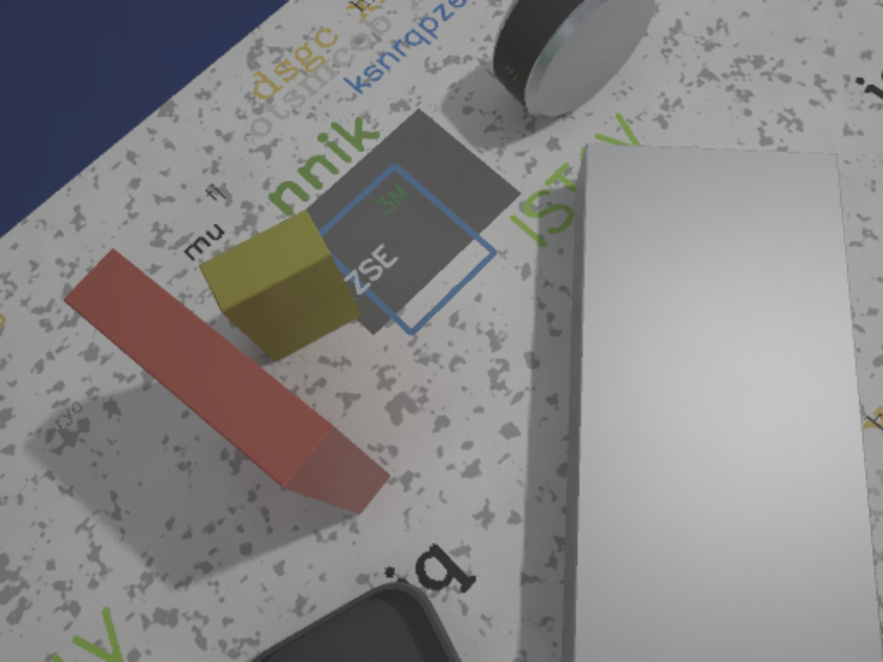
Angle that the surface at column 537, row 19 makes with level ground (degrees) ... 41°
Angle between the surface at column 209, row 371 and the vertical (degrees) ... 90°
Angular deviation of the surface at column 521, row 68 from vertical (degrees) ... 17°
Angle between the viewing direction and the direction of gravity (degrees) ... 18°
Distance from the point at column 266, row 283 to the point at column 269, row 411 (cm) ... 9.1 centimetres
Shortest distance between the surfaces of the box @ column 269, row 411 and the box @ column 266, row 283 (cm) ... 0.8 centimetres
